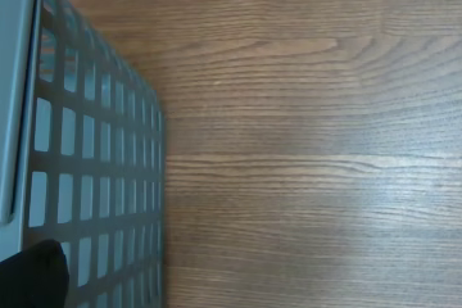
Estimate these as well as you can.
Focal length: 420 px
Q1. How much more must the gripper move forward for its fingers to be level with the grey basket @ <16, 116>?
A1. About 2.8 in

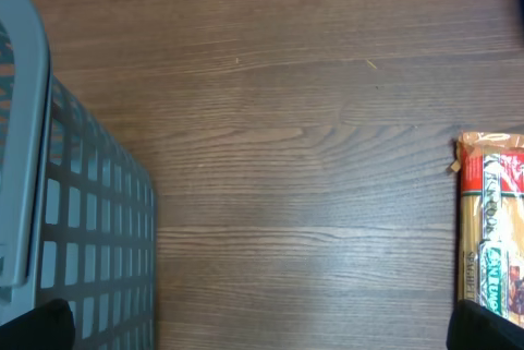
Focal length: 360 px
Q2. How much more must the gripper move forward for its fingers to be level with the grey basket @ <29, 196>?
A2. About 2.7 in

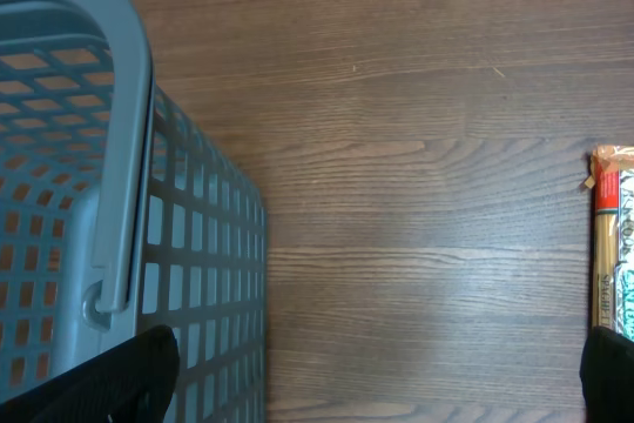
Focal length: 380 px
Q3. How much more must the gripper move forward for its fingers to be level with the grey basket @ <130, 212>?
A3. About 2.8 in

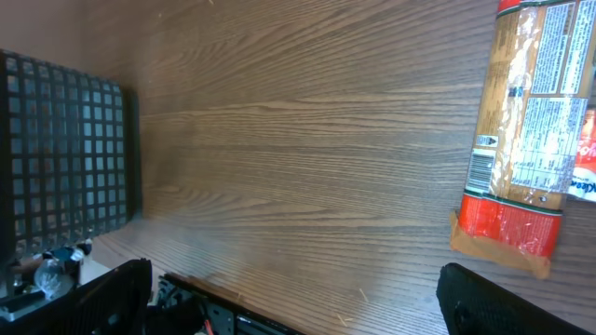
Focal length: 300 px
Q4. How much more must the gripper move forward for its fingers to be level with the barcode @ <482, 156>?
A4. About 8.2 in

